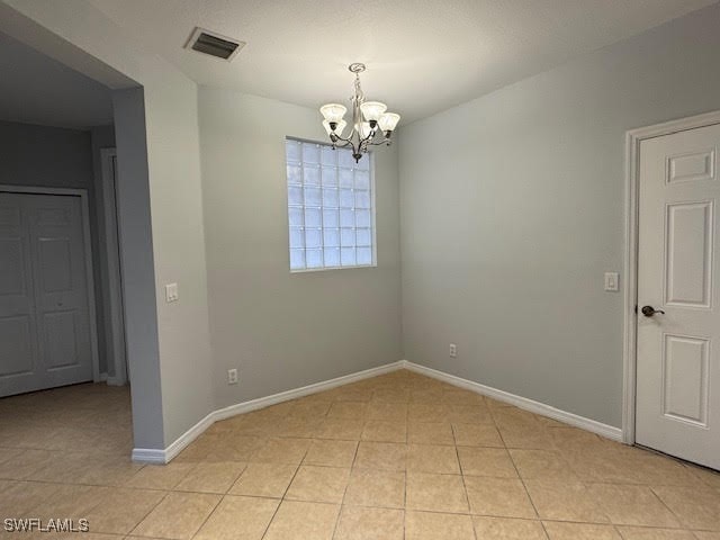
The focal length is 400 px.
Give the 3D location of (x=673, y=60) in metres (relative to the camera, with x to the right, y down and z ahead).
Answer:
(1.82, -1.22, 2.32)

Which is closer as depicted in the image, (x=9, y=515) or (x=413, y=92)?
(x=9, y=515)

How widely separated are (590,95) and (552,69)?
0.37 metres

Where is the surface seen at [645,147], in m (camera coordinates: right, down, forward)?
(1.77, -0.76, 2.47)

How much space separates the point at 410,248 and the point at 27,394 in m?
4.05

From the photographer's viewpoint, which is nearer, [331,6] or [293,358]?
[331,6]

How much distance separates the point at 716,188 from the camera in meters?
2.21

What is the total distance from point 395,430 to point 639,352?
1.72 metres

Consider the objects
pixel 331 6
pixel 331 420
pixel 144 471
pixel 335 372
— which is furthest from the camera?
pixel 335 372

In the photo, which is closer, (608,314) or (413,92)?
(608,314)

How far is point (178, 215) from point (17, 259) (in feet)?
7.70

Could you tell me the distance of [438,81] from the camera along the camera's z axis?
3057 millimetres

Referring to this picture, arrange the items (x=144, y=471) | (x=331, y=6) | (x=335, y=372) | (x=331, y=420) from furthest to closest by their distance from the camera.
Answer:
1. (x=335, y=372)
2. (x=331, y=420)
3. (x=144, y=471)
4. (x=331, y=6)

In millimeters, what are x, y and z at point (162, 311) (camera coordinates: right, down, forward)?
(-1261, 262, 2543)

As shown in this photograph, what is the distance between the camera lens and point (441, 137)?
377cm

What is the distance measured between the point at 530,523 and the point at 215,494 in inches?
64.8

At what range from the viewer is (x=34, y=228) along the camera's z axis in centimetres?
391

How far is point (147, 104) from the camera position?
246 cm

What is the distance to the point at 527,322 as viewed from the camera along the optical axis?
3.21 meters

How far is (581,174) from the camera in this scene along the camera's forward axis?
2.78 metres

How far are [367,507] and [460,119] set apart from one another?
3.13m

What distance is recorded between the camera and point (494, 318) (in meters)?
3.45

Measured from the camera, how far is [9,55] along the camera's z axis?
251cm
